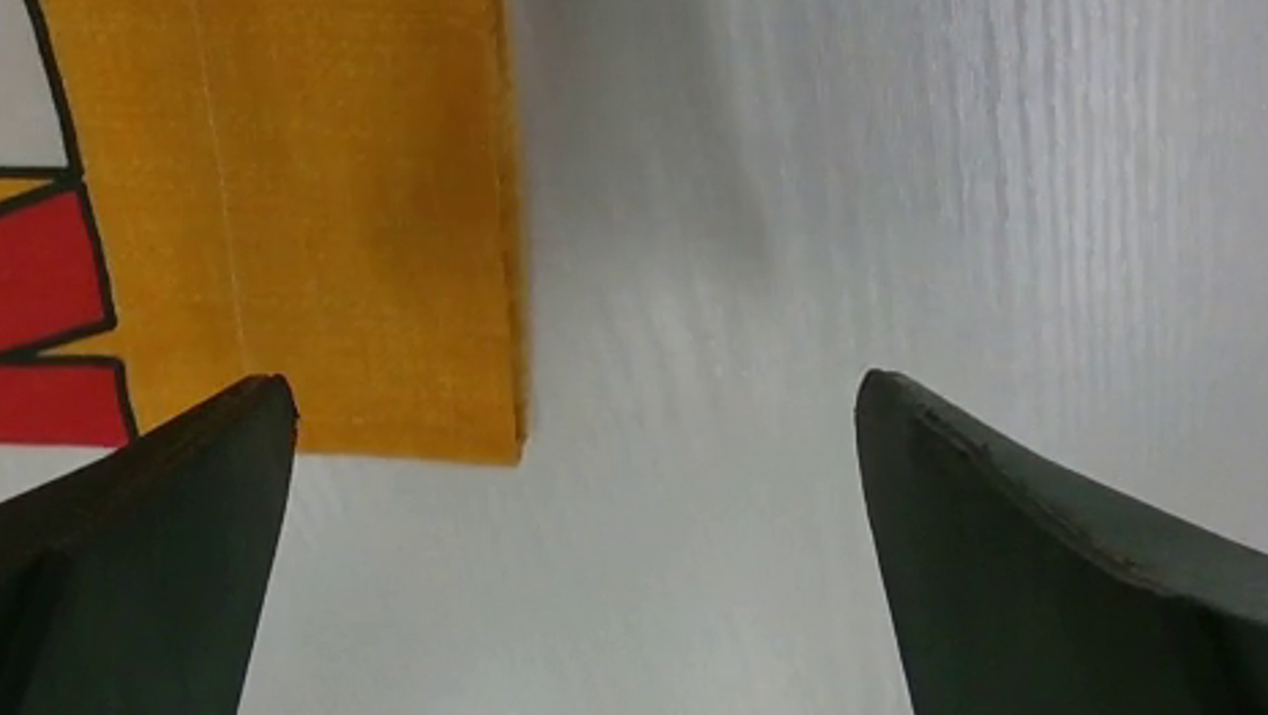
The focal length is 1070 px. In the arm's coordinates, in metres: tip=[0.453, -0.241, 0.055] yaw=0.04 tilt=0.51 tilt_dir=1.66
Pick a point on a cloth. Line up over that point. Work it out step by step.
Cloth: pixel (279, 17)
Where the gripper would land: (578, 324)
Offset right in the image ≈ -0.043 m
Offset up in the image ≈ 0.049 m
Image right, in the arm's axes = (cos(yaw), sin(yaw)) = (cos(0.04), sin(0.04)) = (0.999, 0.040)
Image up, in the arm's axes = (-sin(yaw), cos(yaw)) = (-0.040, 0.999)
Move = offset right · image right + offset up · image up = -0.043 · (0.999, 0.040) + 0.049 · (-0.040, 0.999) = (-0.045, 0.047) m
Target = tip + move = (0.453, -0.241) + (-0.045, 0.047) = (0.408, -0.194) m
Distance to move = √((-0.045)² + 0.047²) = 0.065 m
Lined up before the move (within 0.02 m)? 0.065 ≥ 0.02, so no
